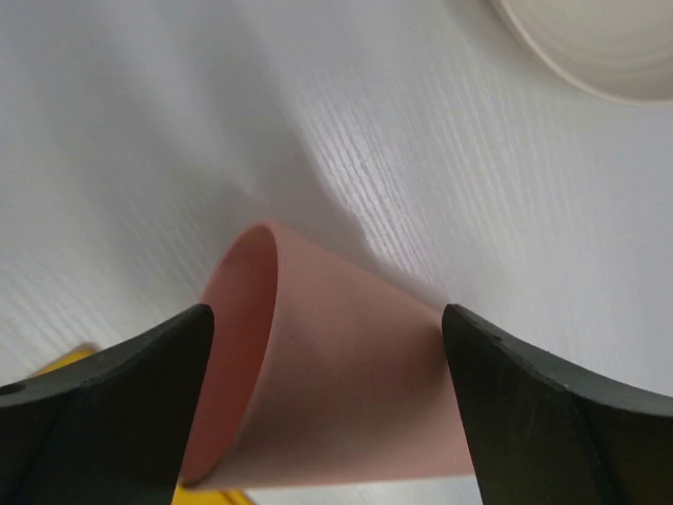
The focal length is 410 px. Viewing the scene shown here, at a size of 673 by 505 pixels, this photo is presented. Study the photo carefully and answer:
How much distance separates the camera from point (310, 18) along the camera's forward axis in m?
0.15

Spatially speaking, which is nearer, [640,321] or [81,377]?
[81,377]

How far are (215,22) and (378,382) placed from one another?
0.425ft

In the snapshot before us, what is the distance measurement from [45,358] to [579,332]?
0.27m

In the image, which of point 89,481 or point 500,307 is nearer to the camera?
point 89,481

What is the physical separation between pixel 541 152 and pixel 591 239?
0.06m

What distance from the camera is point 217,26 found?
0.459 feet

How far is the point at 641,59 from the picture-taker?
0.609 feet

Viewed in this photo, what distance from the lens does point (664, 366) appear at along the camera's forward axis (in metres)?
0.28

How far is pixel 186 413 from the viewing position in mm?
122

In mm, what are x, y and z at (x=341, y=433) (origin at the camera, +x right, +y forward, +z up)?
(1, 113, -49)

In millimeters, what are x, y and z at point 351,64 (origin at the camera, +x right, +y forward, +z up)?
(6, 155, 73)

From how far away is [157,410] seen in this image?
0.10 m

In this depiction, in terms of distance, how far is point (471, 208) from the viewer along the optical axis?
192 mm

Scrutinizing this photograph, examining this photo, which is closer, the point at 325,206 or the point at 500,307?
the point at 325,206

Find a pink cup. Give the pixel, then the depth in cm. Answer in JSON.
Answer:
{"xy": [337, 389], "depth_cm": 11.0}

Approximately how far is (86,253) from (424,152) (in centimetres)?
14.0

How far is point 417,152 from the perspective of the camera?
175 millimetres
